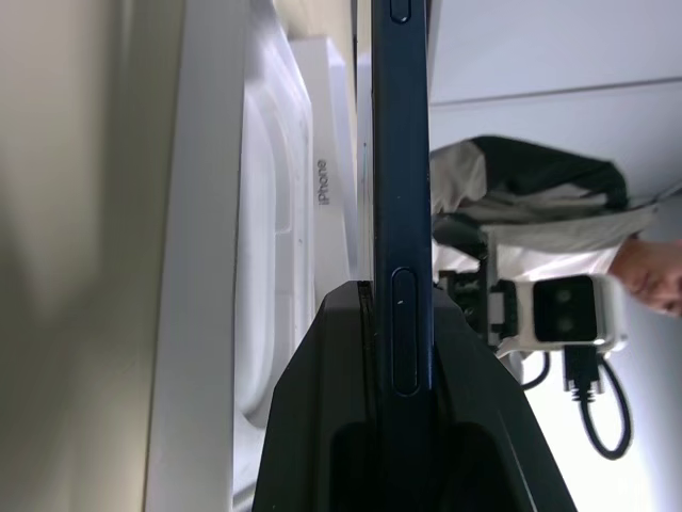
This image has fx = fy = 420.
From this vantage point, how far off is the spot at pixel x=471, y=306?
Roughly 0.272 m.
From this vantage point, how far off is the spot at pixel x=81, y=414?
Roughly 0.093 m.
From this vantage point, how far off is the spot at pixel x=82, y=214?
Roughly 0.094 m.
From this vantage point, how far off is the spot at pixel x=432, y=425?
Roughly 0.060 m.
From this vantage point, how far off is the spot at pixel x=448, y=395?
Roughly 0.061 m.
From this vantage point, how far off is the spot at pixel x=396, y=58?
Roughly 0.067 m.
